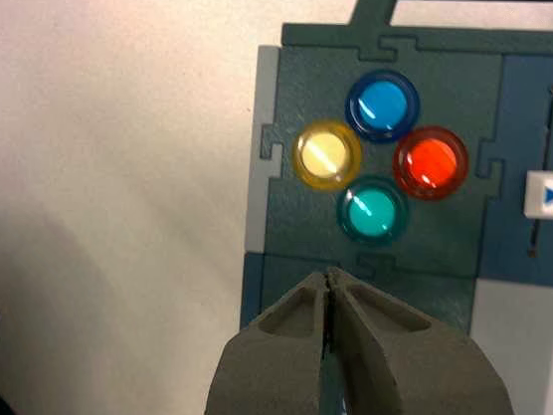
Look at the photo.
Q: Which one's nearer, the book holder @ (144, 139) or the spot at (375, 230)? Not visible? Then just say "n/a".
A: n/a
